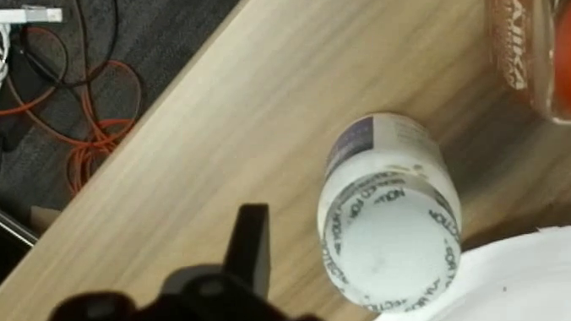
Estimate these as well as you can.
1. Find the depth of the white-capped bottle near (389, 247).
17.3 centimetres
2. Find the depth of the point at (102, 61).
134.8 centimetres
3. Find the depth of the point at (569, 45).
13.6 centimetres
4. Find the depth of the point at (342, 257).
17.6 centimetres
5. Find the depth of the point at (371, 6).
23.7 centimetres
6. Find the depth of the point at (283, 74).
24.9 centimetres
7. At what distance from the camera does the point at (218, 197) appear?
26.8 centimetres
